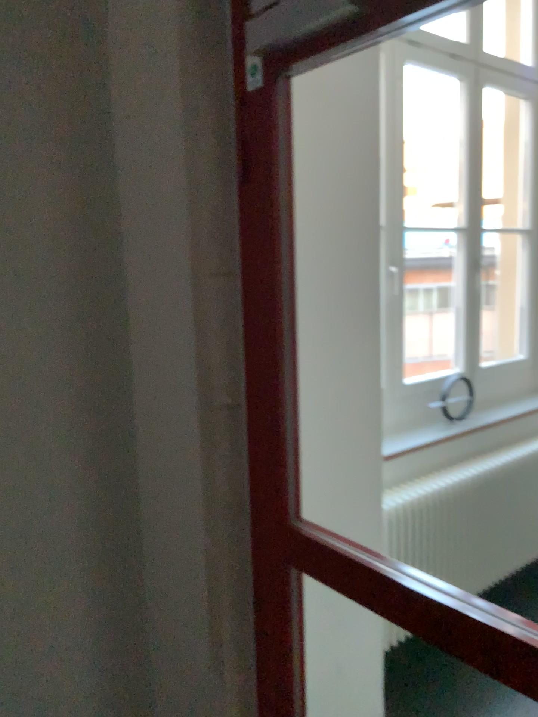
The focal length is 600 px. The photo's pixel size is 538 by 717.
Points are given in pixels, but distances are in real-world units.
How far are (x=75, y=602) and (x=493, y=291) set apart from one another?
9.98ft

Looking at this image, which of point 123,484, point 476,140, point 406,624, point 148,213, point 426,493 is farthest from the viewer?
point 476,140

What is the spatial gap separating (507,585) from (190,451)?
2.11 meters

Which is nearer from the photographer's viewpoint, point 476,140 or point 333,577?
point 333,577

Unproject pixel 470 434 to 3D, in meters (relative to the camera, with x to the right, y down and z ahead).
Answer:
(0.99, 0.41, 2.94)

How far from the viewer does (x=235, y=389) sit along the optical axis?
141cm

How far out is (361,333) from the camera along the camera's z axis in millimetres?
1826

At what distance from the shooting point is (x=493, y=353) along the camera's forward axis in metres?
3.79

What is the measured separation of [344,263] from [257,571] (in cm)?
88

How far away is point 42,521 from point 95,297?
2.05 ft

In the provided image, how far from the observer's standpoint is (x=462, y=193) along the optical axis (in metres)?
3.06

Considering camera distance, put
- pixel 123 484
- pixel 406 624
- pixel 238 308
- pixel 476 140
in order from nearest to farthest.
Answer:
pixel 406 624, pixel 238 308, pixel 123 484, pixel 476 140

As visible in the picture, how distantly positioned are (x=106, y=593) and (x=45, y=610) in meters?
0.18

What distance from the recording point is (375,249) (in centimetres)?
185

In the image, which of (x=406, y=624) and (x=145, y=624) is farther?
(x=145, y=624)

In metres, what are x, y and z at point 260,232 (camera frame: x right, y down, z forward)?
(-0.02, -0.26, 1.32)

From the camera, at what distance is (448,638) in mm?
1020

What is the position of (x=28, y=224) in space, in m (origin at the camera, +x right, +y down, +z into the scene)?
(-0.61, -0.32, 1.54)

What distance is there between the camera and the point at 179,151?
1.37m

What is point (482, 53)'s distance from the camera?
3025mm

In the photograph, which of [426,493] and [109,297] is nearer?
[109,297]

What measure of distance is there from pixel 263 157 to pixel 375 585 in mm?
885

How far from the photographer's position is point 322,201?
1702 mm
